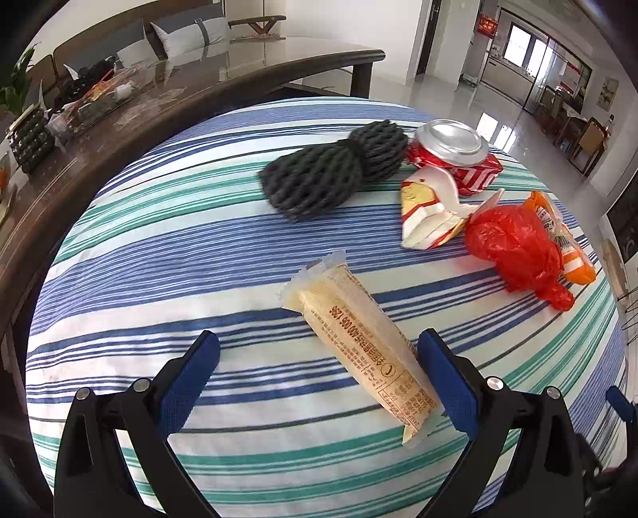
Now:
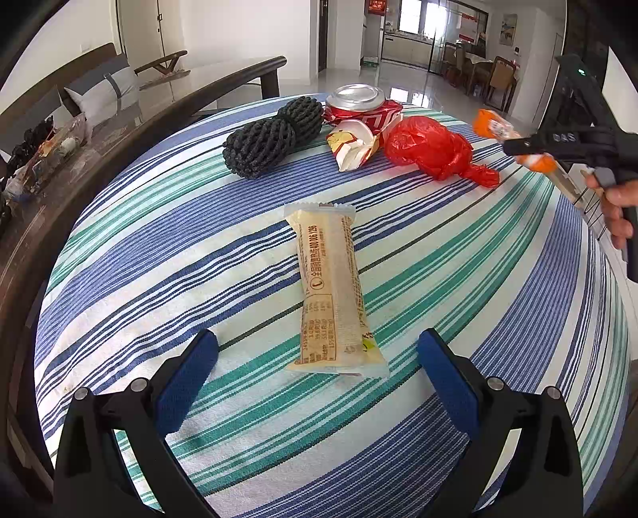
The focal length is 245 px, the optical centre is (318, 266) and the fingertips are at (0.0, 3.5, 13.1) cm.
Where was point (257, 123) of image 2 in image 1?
[312, 152]
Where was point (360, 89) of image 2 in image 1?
[461, 131]
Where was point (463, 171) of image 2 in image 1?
[541, 290]
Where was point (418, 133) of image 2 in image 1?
[515, 233]
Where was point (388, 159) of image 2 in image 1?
[466, 244]
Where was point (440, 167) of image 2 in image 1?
[521, 279]
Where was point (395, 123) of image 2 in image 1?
[492, 203]
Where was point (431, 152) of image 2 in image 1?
[520, 262]
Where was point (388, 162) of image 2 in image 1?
[464, 247]
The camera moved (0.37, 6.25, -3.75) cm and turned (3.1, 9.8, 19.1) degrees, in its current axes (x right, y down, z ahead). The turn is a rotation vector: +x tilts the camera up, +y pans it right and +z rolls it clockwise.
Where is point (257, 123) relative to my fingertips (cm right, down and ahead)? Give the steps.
Same point in image 1: (312, 152)
Lens distortion: too large to triangulate
Depth ≈ 16.0 cm
Right of the camera ≈ -4.7 cm
Down from the camera ≈ -11.0 cm
From the fingertips = (right, down, depth) − fingertips = (-4.7, -11.0, 16.0) − (0.0, 3.5, 13.1) = (-4.7, -14.5, 2.9) cm
Would the fingertips close on that exact spot? no
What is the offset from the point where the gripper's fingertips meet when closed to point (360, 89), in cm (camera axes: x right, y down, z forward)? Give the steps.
Same point in image 1: (461, 131)
Lens distortion: too large to triangulate
Depth ≈ 21.2 cm
Right of the camera ≈ 4.6 cm
Down from the camera ≈ -19.3 cm
From the fingertips = (right, down, depth) − fingertips = (4.6, -19.3, 21.2) − (0.0, 3.5, 13.1) = (4.6, -22.8, 8.1) cm
Would the fingertips close on that exact spot? no
